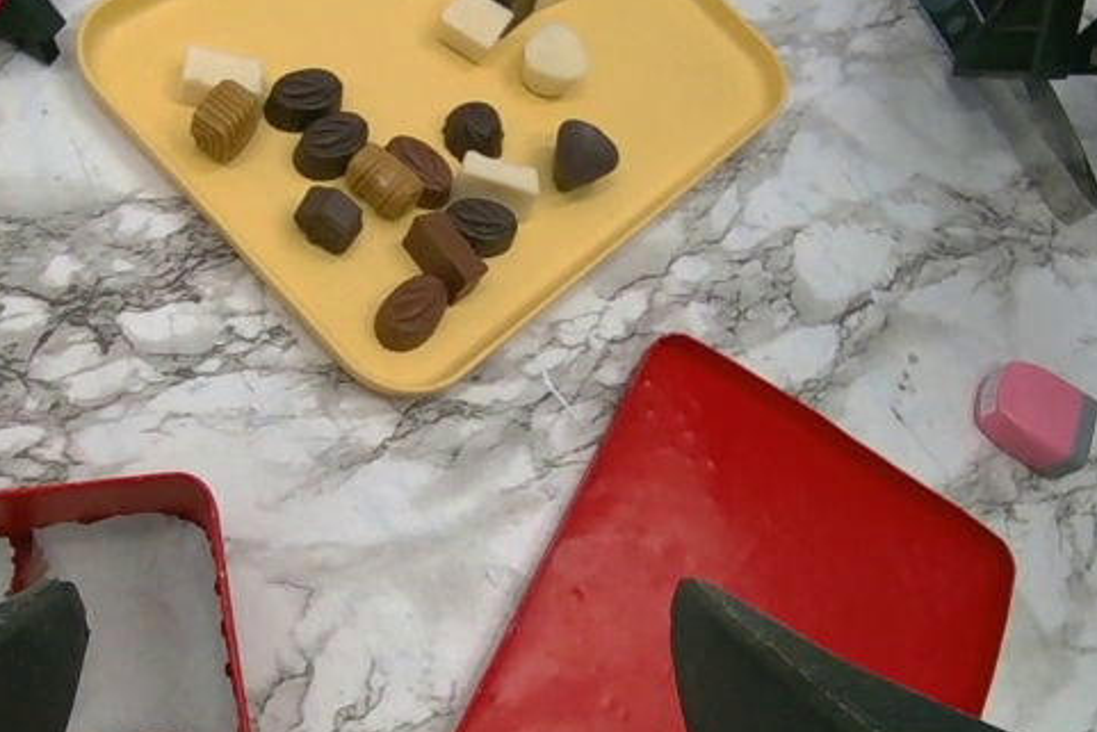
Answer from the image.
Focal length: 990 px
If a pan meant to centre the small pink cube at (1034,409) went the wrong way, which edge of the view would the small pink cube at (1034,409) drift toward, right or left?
right

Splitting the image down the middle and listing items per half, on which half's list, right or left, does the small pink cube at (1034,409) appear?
right

